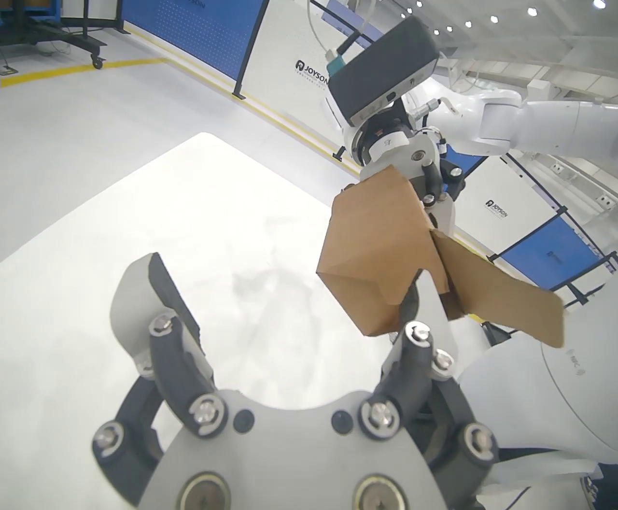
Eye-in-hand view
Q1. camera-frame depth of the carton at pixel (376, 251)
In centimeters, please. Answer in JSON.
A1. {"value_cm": 14.5}

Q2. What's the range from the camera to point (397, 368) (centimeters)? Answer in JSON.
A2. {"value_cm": 7.2}

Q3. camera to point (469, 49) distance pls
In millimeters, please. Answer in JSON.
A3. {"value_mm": 4123}

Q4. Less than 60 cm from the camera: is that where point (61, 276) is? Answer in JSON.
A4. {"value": true}

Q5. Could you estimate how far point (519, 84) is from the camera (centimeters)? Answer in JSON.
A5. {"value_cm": 379.7}

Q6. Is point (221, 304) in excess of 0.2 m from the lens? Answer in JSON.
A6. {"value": true}

